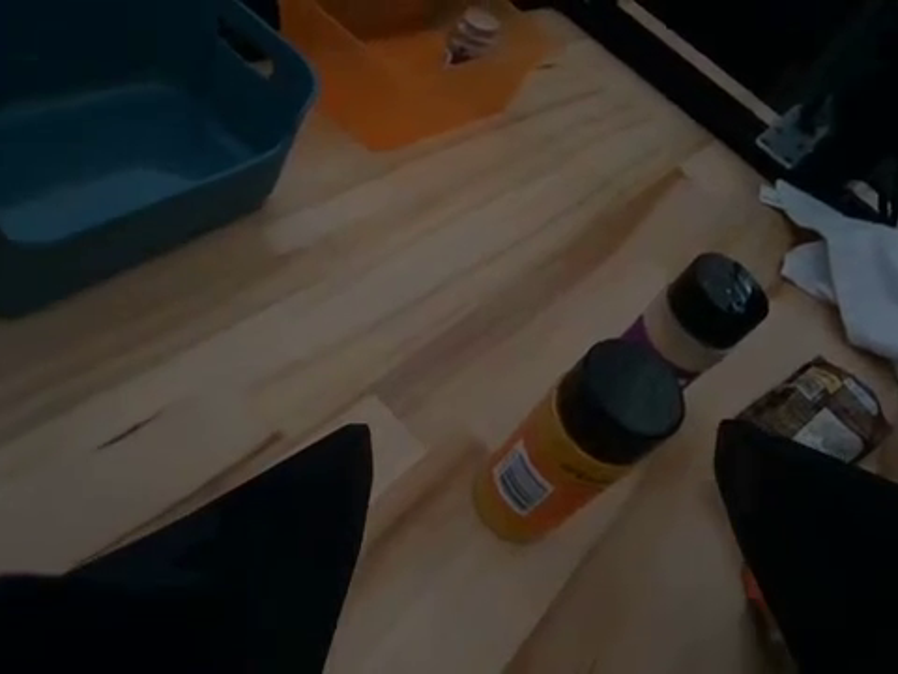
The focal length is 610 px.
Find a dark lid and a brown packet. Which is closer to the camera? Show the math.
Dark lid: pixel (622, 409), depth ≈ 22.5 cm
Brown packet: pixel (820, 409), depth ≈ 44.1 cm
Compare the depths: 22.5 < 44.1
Closer: dark lid
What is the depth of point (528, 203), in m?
0.468
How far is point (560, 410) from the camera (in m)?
0.240
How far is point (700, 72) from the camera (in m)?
0.727
